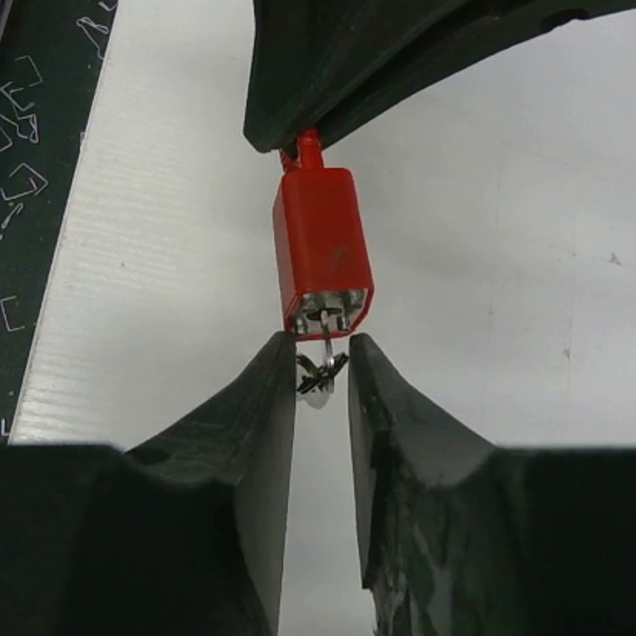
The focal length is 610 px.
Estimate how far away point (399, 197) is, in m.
0.281
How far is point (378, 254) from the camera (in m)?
0.271
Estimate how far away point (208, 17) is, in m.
0.266
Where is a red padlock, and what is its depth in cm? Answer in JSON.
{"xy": [324, 262], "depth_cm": 12.6}
